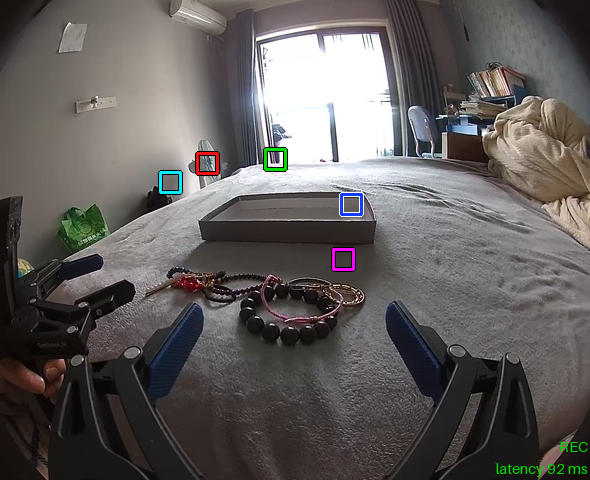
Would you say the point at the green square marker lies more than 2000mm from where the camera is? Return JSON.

{"estimate": true}

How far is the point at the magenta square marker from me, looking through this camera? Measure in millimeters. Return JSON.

{"estimate_mm": 297}

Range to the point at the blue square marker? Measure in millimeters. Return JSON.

{"estimate_mm": 496}

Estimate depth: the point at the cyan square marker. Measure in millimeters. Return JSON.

{"estimate_mm": 1753}

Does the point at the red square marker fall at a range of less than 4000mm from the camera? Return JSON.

{"estimate": true}

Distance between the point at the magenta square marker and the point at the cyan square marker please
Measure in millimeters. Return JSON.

{"estimate_mm": 1931}

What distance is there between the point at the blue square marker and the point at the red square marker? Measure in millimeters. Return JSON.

{"estimate_mm": 1734}

